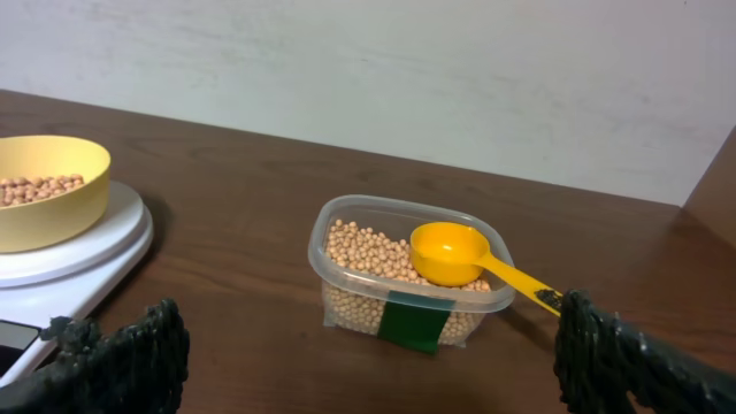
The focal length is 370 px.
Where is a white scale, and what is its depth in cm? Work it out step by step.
Position in the image: (58, 277)
Edge pixels: (30, 252), (90, 310)
Apparent span = sqrt((90 - 30)^2 + (310 - 252)^2) = 83 px
True span: about 6.0 cm
Depth = focal length * true span / apparent span = 370 * 6.0 / 83 = 26.7 cm
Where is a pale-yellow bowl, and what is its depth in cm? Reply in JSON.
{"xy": [39, 223], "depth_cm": 25.0}
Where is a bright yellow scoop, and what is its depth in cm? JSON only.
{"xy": [451, 247], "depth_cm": 32.5}
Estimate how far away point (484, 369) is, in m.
0.286
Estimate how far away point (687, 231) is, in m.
0.541
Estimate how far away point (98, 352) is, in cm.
7.1
